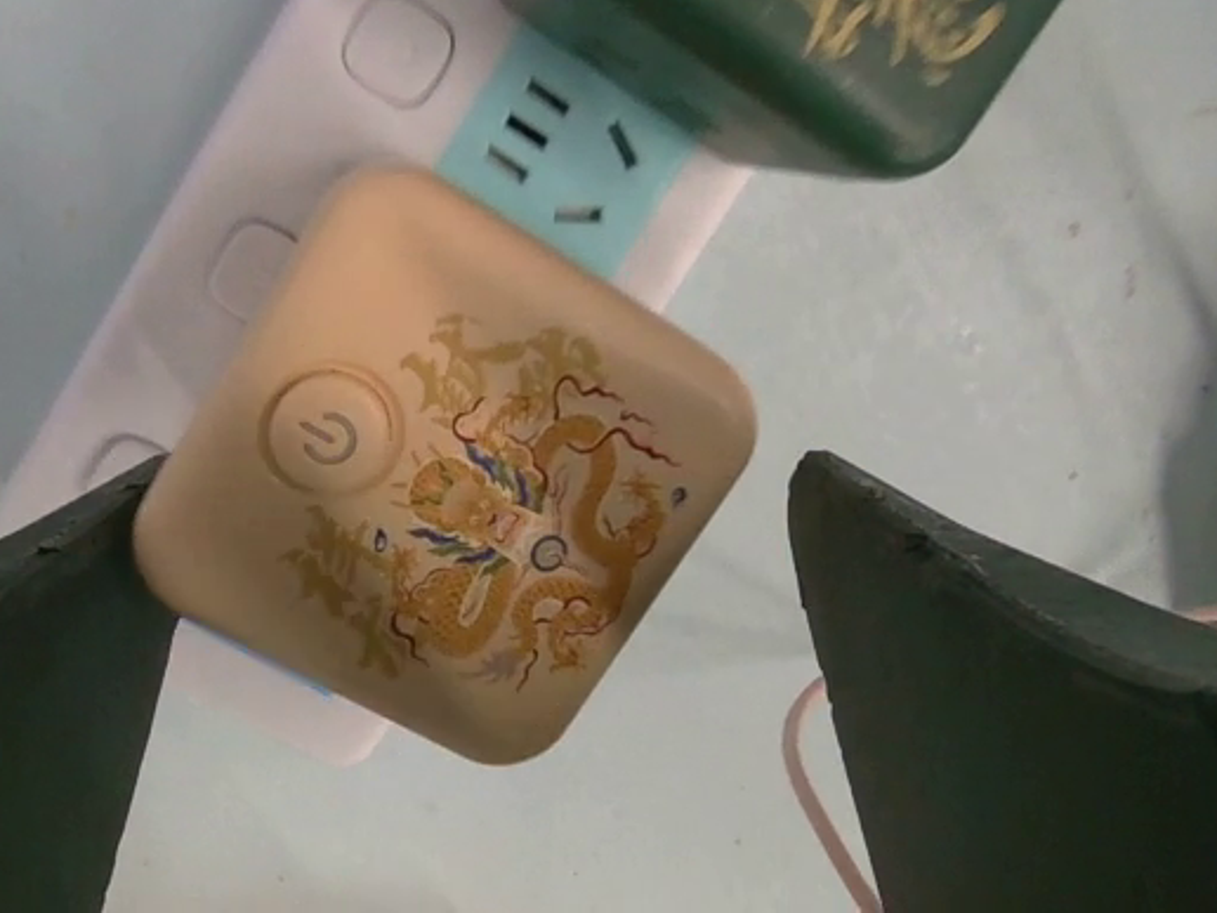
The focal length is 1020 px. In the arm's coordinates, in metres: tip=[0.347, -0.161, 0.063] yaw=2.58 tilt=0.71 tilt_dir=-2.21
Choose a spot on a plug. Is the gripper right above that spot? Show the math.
Plug: at (564, 152)
Going straight down, the gripper lands at: (489, 477)
Offset right in the image ≈ 0.015 m
Offset up in the image ≈ 0.048 m
Image right, in the arm's axes = (cos(yaw), sin(yaw)) = (cos(2.58), sin(2.58)) = (-0.846, 0.533)
Image up, in the arm's axes = (-sin(yaw), cos(yaw)) = (-0.533, -0.846)
Move = offset right · image right + offset up · image up = 0.015 · (-0.846, 0.533) + 0.048 · (-0.533, -0.846) = (-0.038, -0.033) m
Goal = tip + move = (0.347, -0.161) + (-0.038, -0.033) = (0.309, -0.194) m
Length of the move = √((-0.038)² + (-0.033)²) = 0.050 m
Lined up (within 0.02 m)? 0.050 ≥ 0.02, so no
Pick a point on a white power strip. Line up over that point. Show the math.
White power strip: at (385, 46)
Going straight down, the gripper lands at: (489, 477)
Offset right in the image ≈ -0.015 m
Offset up in the image ≈ 0.065 m
Image right, in the arm's axes = (cos(yaw), sin(yaw)) = (cos(2.58), sin(2.58)) = (-0.846, 0.533)
Image up, in the arm's axes = (-sin(yaw), cos(yaw)) = (-0.533, -0.846)
Move = offset right · image right + offset up · image up = -0.015 · (-0.846, 0.533) + 0.065 · (-0.533, -0.846) = (-0.022, -0.063) m
Goal = tip + move = (0.347, -0.161) + (-0.022, -0.063) = (0.325, -0.224) m
Length of the move = √((-0.022)² + (-0.063)²) = 0.067 m
Lined up already (within 0.02 m)? 0.067 ≥ 0.02, so no
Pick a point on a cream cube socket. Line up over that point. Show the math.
Cream cube socket: at (461, 454)
Going straight down, the gripper lands at: (489, 477)
Offset right in the image ≈ -0.005 m
Offset up in the image ≈ 0.013 m
Image right, in the arm's axes = (cos(yaw), sin(yaw)) = (cos(2.58), sin(2.58)) = (-0.846, 0.533)
Image up, in the arm's axes = (-sin(yaw), cos(yaw)) = (-0.533, -0.846)
Move = offset right · image right + offset up · image up = -0.005 · (-0.846, 0.533) + 0.013 · (-0.533, -0.846) = (-0.003, -0.014) m
Goal = tip + move = (0.347, -0.161) + (-0.003, -0.014) = (0.344, -0.175) m
Length of the move = √((-0.003)² + (-0.014)²) = 0.014 m
Lined up already (within 0.02 m)? 0.014 < 0.02, so yes
